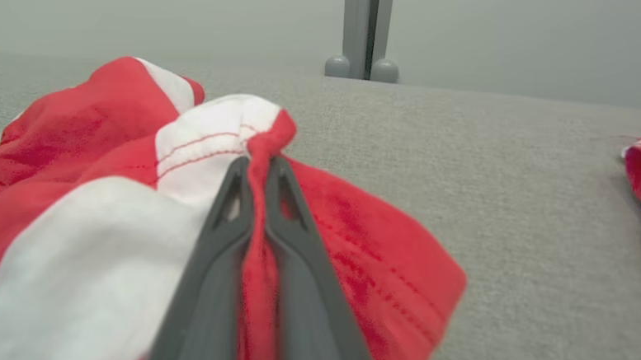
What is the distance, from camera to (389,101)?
300 mm

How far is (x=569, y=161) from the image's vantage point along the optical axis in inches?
9.77

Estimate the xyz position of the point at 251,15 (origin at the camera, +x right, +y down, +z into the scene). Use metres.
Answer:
(-0.105, -0.253, 0.588)

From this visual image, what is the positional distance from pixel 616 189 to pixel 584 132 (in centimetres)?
6.0

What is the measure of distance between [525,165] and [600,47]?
39.4 centimetres

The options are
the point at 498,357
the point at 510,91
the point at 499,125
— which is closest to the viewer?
the point at 498,357

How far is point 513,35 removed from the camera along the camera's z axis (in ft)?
1.75

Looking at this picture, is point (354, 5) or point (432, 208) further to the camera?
point (354, 5)

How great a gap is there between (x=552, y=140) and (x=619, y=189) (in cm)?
4.9

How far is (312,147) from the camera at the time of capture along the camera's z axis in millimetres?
248

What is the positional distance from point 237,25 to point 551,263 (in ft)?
1.80

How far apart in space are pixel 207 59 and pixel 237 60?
0.186ft

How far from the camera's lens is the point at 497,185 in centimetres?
22.8

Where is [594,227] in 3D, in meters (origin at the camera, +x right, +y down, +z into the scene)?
(0.128, 0.022, 0.208)

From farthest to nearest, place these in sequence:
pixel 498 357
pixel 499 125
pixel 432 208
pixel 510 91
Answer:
pixel 510 91, pixel 499 125, pixel 432 208, pixel 498 357

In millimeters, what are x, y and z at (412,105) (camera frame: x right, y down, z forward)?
(65, -54, 297)

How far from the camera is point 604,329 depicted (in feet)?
0.55

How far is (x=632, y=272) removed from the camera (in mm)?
189

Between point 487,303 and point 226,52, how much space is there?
57.9 centimetres

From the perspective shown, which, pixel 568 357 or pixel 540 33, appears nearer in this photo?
pixel 568 357

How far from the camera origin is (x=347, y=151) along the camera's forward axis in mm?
245

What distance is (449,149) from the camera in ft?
0.83
